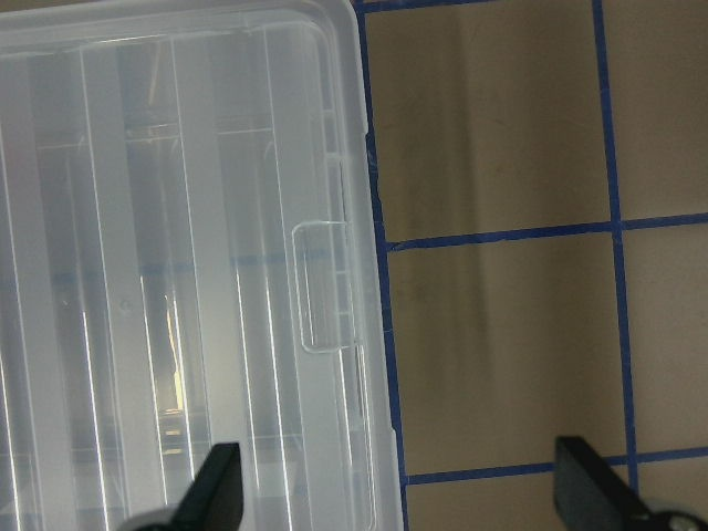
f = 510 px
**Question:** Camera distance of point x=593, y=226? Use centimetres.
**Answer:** around 51.6 centimetres

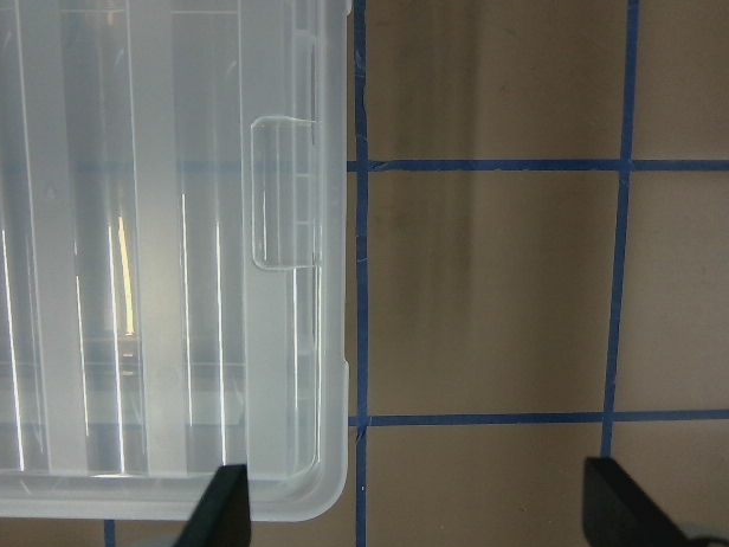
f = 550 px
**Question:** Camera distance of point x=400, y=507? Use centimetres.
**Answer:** around 53.9 centimetres

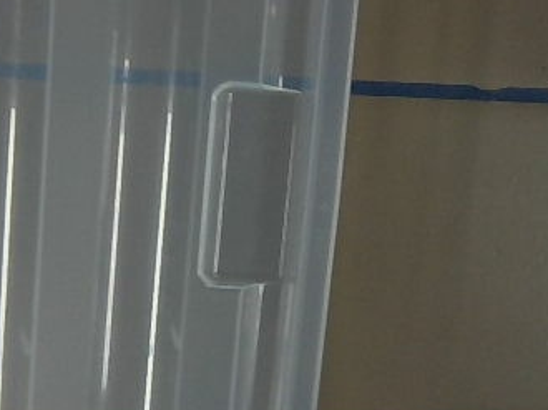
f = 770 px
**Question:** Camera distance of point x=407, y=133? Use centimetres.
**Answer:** around 51.8 centimetres

